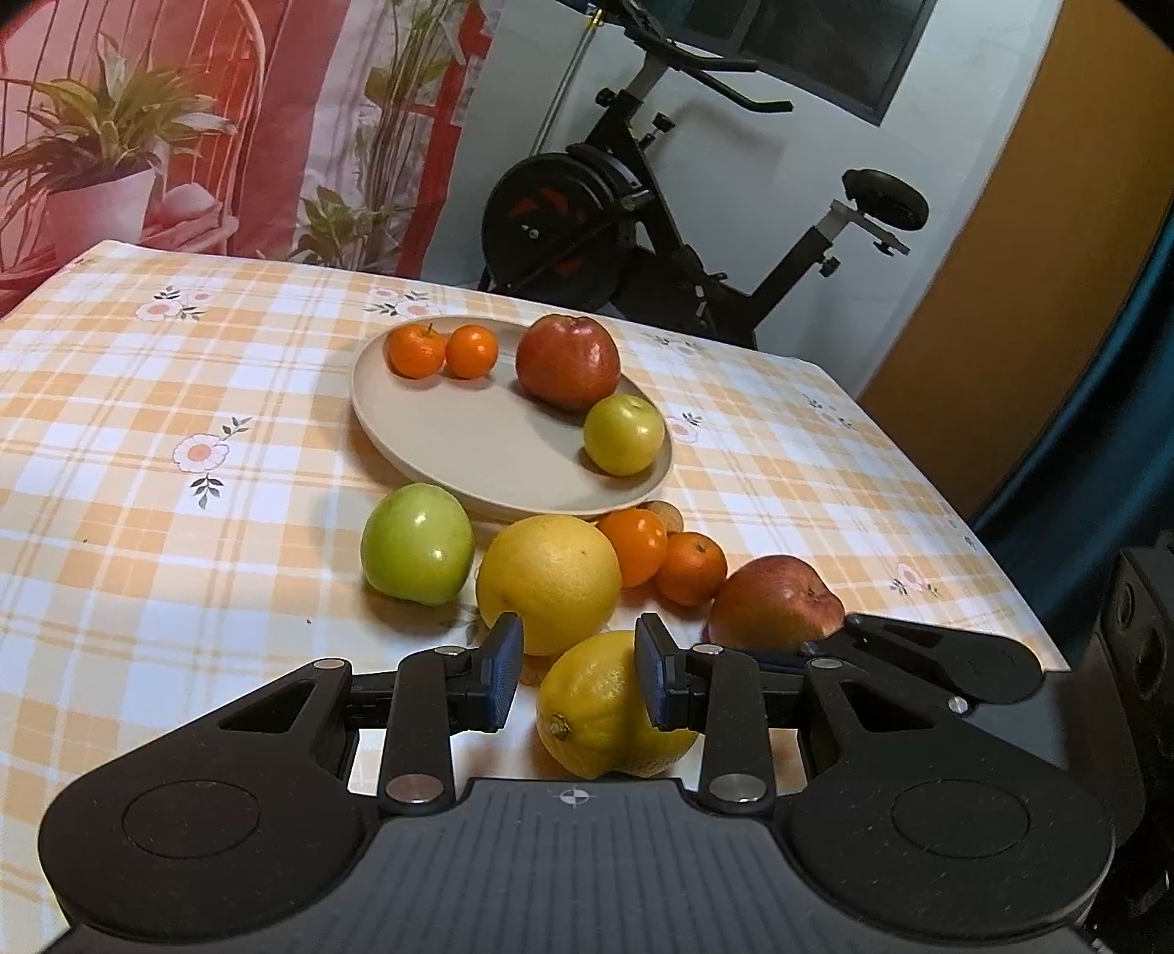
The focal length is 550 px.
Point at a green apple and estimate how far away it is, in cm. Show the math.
Location: (417, 544)
Edge pixels: (363, 530), (473, 556)
Size in pixels = √((473 - 363)² + (556 - 530)²) = 113 px
True size ≈ 4.3 cm
Depth = focal length × true size / size in pixels = 550 × 4.3 / 113 = 20.9 cm
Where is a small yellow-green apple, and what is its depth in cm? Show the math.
Location: (624, 434)
Edge pixels: (612, 475), (635, 395)
Size in pixels = √((635 - 612)² + (475 - 395)²) = 83 px
True size ≈ 4.8 cm
Depth = focal length × true size / size in pixels = 550 × 4.8 / 83 = 31.8 cm
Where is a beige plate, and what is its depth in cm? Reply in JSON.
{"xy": [470, 448], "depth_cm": 30.2}
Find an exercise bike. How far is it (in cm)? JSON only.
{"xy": [661, 213], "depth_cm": 119.3}
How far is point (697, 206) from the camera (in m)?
1.373
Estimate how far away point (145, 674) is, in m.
0.149
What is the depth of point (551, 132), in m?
1.440
